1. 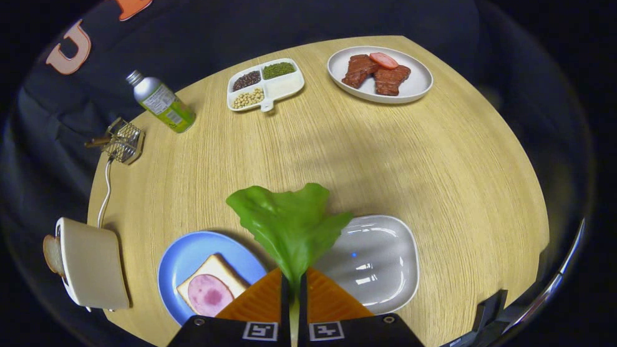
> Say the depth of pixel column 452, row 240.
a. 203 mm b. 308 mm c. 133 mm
a
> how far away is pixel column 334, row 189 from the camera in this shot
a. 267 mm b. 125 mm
a
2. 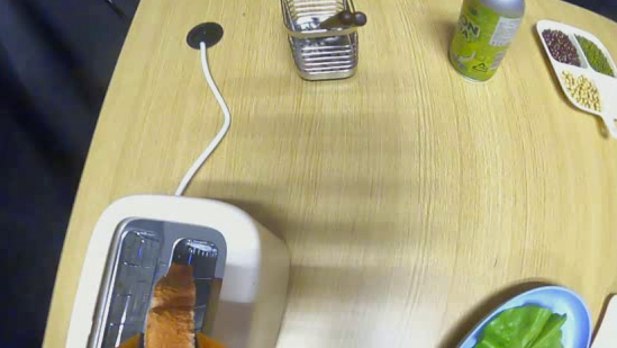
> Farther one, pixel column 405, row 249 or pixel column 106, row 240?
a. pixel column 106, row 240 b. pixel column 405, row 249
b
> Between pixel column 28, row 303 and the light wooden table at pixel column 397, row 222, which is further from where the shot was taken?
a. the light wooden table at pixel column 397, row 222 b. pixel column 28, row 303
b
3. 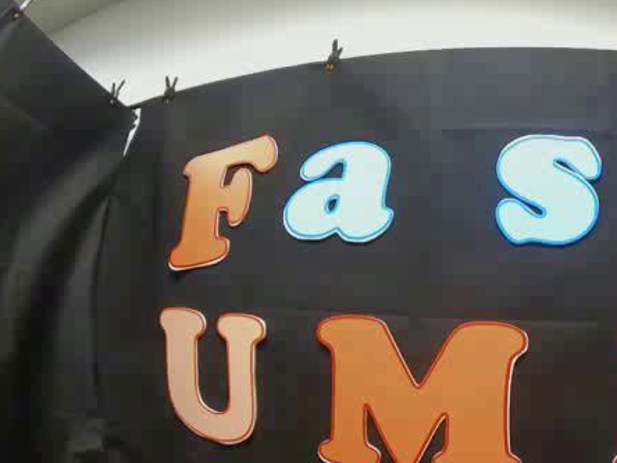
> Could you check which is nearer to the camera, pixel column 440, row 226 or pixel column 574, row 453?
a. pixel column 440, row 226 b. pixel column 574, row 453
b
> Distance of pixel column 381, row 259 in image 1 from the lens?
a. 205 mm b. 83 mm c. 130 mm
a
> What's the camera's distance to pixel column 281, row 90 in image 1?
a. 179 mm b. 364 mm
b
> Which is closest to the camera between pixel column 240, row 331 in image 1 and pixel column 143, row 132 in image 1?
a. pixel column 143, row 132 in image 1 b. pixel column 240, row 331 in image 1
b
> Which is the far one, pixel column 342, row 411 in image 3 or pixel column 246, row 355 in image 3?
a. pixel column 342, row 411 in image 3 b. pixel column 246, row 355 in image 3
b
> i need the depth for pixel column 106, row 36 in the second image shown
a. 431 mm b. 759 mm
b
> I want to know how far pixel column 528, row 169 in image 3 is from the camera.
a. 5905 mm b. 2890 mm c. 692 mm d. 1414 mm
c
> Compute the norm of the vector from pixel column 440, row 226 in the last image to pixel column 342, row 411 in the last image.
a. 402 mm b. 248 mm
a
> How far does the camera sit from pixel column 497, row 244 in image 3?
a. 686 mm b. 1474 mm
a
